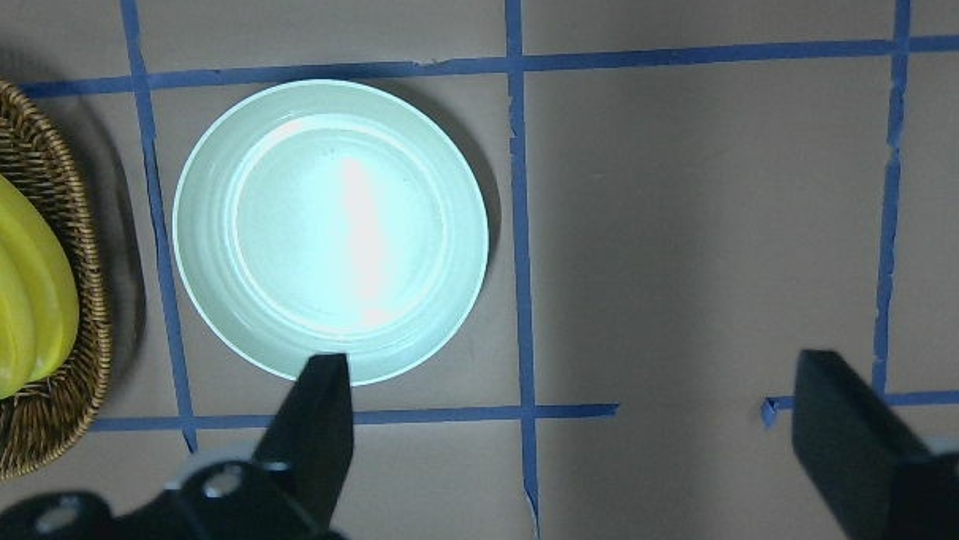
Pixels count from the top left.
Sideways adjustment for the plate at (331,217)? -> Left: 138 millimeters.
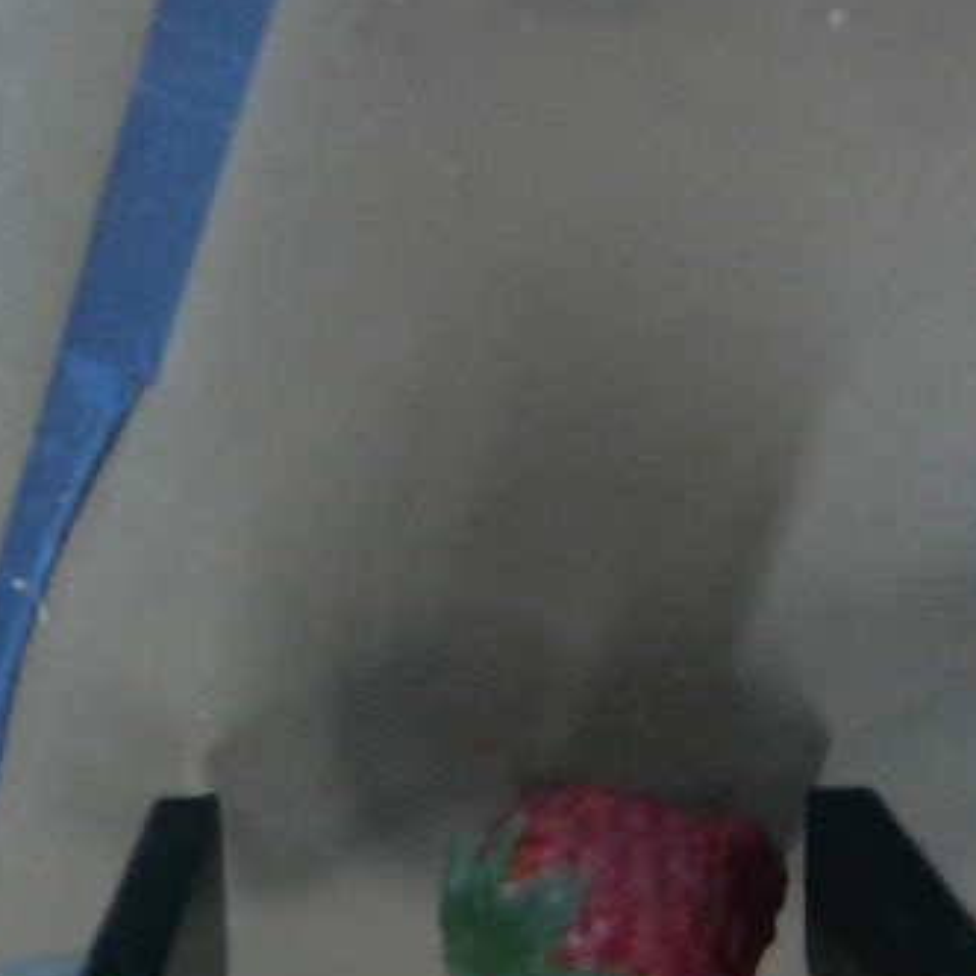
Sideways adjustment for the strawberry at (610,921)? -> Right: 8 millimeters.
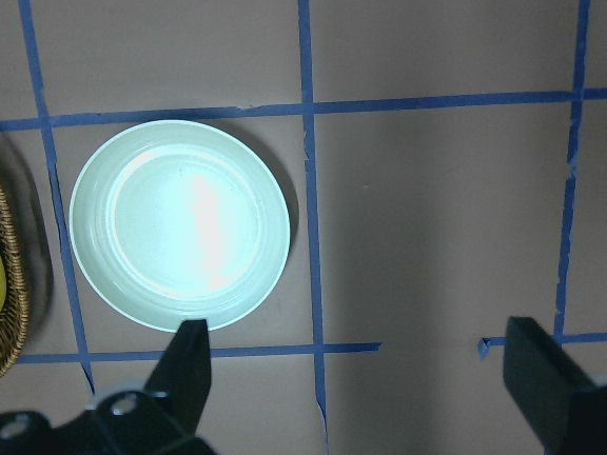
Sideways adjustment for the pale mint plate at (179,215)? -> Left: 148 millimeters.
